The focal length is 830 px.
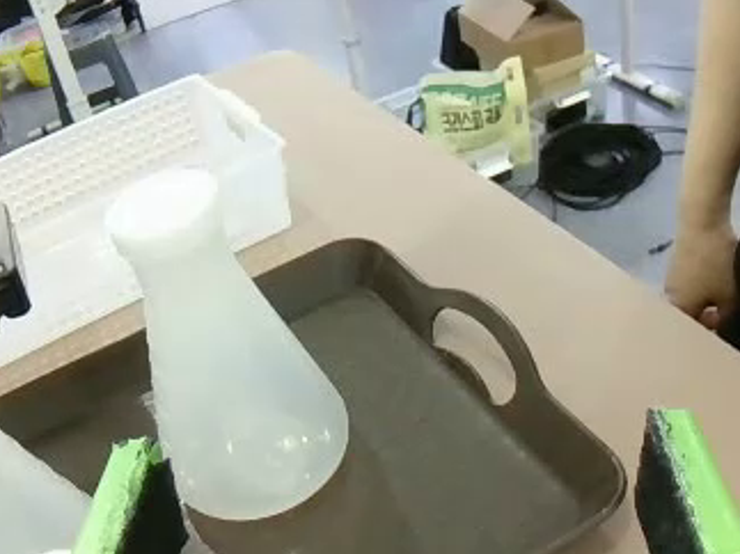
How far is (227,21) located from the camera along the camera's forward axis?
3854 mm

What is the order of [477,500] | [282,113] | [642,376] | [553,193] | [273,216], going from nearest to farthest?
[477,500] < [642,376] < [273,216] < [282,113] < [553,193]

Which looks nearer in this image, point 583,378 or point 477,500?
point 477,500

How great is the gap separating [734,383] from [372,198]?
0.33 meters

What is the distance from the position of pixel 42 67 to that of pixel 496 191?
3.59 meters

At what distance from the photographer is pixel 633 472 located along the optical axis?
405 millimetres

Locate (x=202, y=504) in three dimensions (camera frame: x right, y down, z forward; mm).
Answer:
(-87, 118, 414)

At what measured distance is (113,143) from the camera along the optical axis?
2.379 feet

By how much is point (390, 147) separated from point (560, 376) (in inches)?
12.36

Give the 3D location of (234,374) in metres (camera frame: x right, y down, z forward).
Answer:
(-0.062, 0.045, 0.377)

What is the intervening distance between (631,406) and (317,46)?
10.282 feet

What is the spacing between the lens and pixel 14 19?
3.96m

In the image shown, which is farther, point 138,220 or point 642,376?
point 642,376

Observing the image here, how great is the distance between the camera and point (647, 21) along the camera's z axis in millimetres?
3037

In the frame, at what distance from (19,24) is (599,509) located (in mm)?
4369

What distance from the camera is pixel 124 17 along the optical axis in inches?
151.74

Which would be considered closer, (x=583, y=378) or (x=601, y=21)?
(x=583, y=378)

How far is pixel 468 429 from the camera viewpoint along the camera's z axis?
1.475 ft

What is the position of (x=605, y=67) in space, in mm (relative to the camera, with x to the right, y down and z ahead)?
(754, -670, 2535)

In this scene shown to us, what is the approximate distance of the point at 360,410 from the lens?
475 mm

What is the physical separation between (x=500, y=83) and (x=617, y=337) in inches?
63.98

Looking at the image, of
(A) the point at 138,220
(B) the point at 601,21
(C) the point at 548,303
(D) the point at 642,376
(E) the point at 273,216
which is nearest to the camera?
(A) the point at 138,220

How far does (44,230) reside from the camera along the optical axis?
23.95 inches
